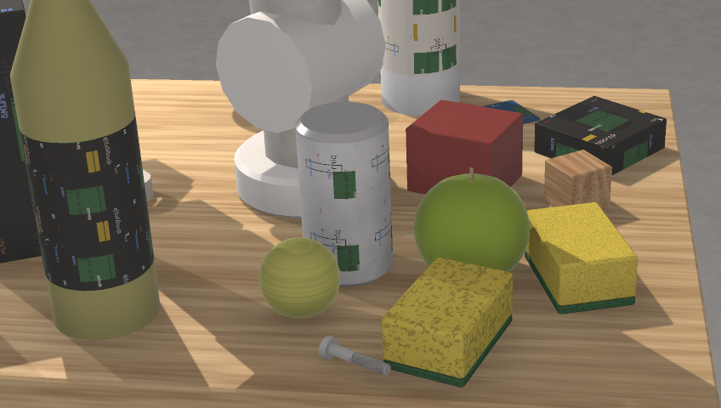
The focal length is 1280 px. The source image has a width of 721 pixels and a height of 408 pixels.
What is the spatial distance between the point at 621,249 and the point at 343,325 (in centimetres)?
20.1

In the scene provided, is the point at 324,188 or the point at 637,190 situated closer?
the point at 324,188

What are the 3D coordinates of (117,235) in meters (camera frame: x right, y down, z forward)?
(-0.162, 0.021, 0.857)

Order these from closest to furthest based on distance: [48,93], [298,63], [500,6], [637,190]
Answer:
[48,93], [298,63], [637,190], [500,6]

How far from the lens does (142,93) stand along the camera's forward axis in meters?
1.288

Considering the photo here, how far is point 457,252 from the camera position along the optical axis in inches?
35.08

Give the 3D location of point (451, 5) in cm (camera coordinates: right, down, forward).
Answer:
(8.3, -18.2, 117.6)

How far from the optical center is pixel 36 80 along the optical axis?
2.636 feet

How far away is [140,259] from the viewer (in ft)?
2.884

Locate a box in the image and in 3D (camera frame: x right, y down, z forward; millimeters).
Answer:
(602,133), at (205, -60, 1089)

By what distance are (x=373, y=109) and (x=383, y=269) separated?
118 mm

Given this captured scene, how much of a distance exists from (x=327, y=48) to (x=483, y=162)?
0.155 m

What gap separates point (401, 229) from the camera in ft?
3.316

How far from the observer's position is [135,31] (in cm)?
335.1

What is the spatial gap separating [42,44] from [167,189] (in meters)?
0.306

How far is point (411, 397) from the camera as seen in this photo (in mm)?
812

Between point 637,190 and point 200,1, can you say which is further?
point 200,1

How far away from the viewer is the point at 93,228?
2.779 ft
